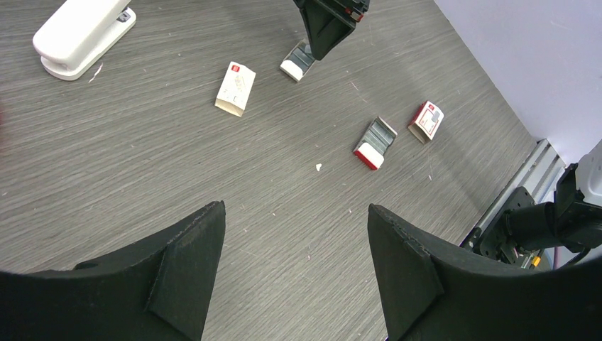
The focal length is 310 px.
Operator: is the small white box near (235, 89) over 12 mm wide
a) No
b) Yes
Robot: b)
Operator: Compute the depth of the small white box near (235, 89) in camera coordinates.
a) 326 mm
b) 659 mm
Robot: a)
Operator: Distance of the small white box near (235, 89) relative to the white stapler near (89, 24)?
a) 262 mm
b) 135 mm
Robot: b)
